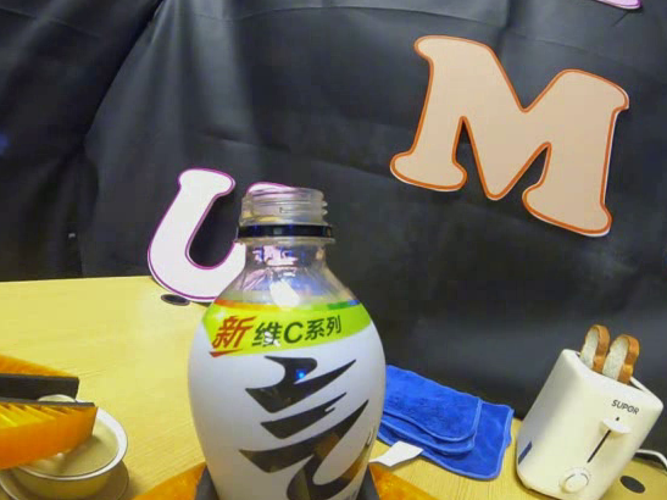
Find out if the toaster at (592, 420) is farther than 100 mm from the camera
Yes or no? Yes.
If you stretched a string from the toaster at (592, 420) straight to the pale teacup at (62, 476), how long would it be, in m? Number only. 0.478
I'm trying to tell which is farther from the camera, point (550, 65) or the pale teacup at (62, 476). point (550, 65)
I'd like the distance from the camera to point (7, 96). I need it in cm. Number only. 64.9
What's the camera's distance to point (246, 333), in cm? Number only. 9.1
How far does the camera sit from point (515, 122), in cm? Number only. 60.4
